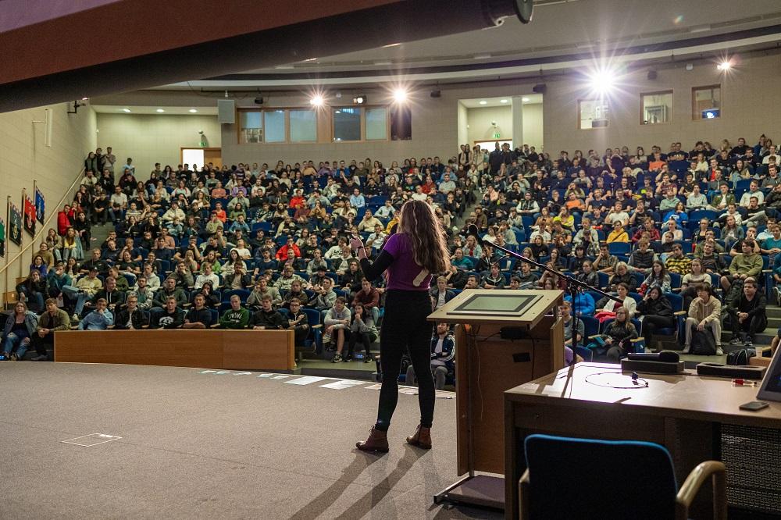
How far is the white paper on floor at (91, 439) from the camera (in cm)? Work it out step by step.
Opposite edges: (61, 441), (121, 437)
Physical size parallel to the image plane ≈ 35.3 cm
Size in the image = sqrt((121 - 61)^2 + (441 - 437)^2) = 60 px
Focal length ≈ 700 px
Depth = focal length * physical size / size in the image = 700 * 35.3 / 60 = 411.8 cm
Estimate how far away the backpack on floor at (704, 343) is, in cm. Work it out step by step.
Opposite edges: (706, 328), (706, 355)
Physical size parallel to the image plane ≈ 30.1 cm
Size in the image = 355 - 328 = 27 px
Depth = focal length * physical size / size in the image = 700 * 30.1 / 27 = 780.4 cm
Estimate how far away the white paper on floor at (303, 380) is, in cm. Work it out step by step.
Opposite edges: (284, 382), (326, 378)
Physical size parallel to the image plane ≈ 38.6 cm
Size in the image = sqrt((326 - 284)^2 + (382 - 378)^2) = 42 px
Depth = focal length * physical size / size in the image = 700 * 38.6 / 42 = 643.3 cm
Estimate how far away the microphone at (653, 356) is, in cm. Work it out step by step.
Opposite edges: (628, 354), (679, 357)
Physical size parallel to the image plane ≈ 19.7 cm
Size in the image = sqrt((679 - 628)^2 + (357 - 354)^2) = 51 px
Depth = focal length * physical size / size in the image = 700 * 19.7 / 51 = 270.4 cm
